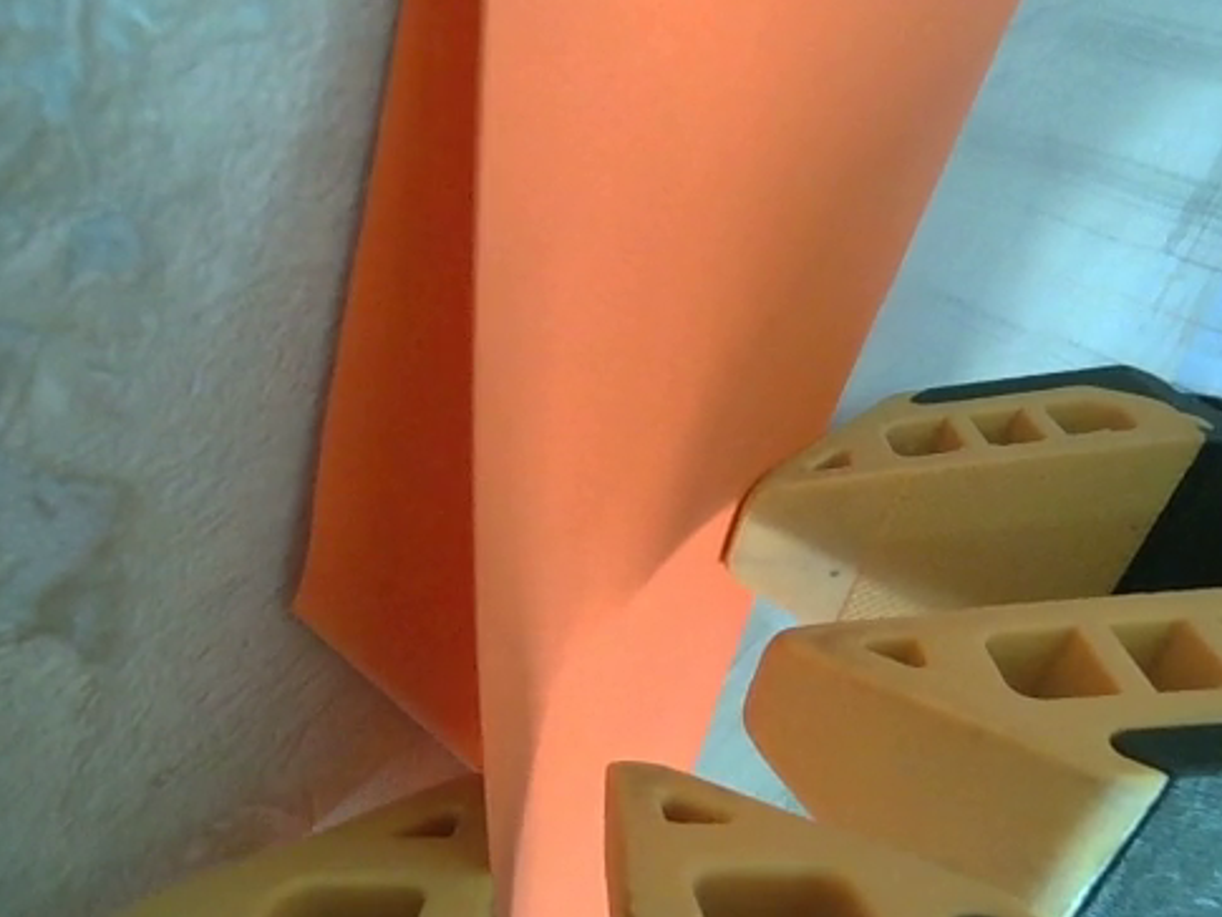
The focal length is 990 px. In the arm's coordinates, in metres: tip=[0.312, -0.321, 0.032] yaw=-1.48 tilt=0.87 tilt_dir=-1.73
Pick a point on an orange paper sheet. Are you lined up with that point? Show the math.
Orange paper sheet: pixel (673, 114)
Where the gripper would land, going straight down: (466, 738)
Offset right in the image ≈ 0.031 m
Offset up in the image ≈ 0.055 m
Image right, in the arm's axes = (cos(yaw), sin(yaw)) = (cos(-1.48), sin(-1.48)) = (0.091, -0.996)
Image up, in the arm's axes = (-sin(yaw), cos(yaw)) = (0.996, 0.091)
Move = offset right · image right + offset up · image up = 0.031 · (0.091, -0.996) + 0.055 · (0.996, 0.091) = (0.058, -0.026) m
Target = tip + move = (0.312, -0.321) + (0.058, -0.026) = (0.370, -0.347) m
Distance to move = √(0.058² + (-0.026)²) = 0.064 m
Lined up (within 0.02 m)? 0.064 ≥ 0.02, so no
